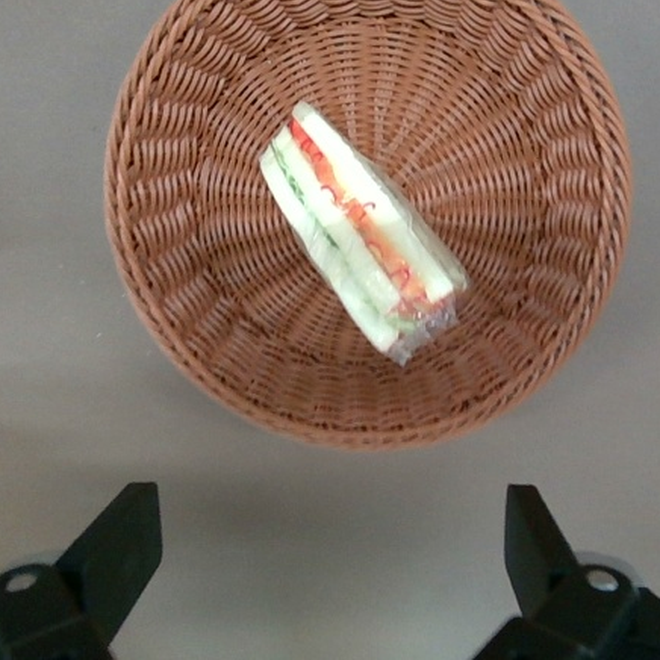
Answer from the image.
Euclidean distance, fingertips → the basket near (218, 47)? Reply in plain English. It measures 26.4 centimetres.
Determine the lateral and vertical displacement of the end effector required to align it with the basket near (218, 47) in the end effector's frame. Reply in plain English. It's 7.7 centimetres left and 16.6 centimetres up in the gripper's frame.
